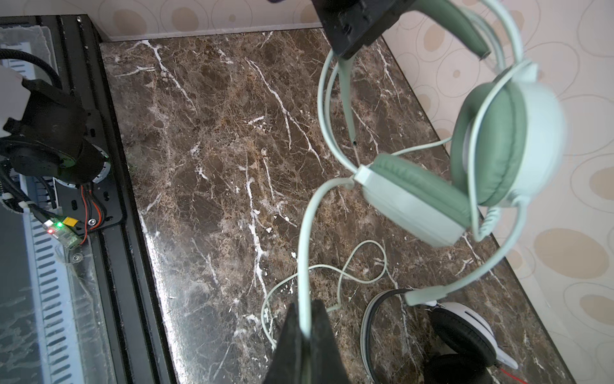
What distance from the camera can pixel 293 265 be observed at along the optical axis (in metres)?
0.392

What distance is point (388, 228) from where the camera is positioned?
0.467m

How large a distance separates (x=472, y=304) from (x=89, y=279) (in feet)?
2.290

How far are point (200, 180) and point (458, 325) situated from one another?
19.77 inches

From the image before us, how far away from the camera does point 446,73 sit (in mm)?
566

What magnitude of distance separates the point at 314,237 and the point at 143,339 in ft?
0.969

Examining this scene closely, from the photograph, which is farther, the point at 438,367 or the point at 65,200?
the point at 438,367

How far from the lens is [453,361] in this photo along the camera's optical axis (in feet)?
1.245

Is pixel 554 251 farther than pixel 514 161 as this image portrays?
Yes

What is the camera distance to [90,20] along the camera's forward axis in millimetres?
433

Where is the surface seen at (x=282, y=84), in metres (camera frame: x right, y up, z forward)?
(-0.056, 0.230, 0.508)

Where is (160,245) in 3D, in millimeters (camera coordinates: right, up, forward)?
(-237, -86, 347)

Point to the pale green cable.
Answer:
(303,248)

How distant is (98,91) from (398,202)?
53.2 cm

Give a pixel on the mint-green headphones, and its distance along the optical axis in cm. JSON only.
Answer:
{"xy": [498, 149], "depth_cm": 15.9}

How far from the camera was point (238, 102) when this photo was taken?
462 mm

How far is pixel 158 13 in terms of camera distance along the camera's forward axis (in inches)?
18.73

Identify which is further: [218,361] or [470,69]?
[470,69]

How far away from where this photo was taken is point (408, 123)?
579 millimetres
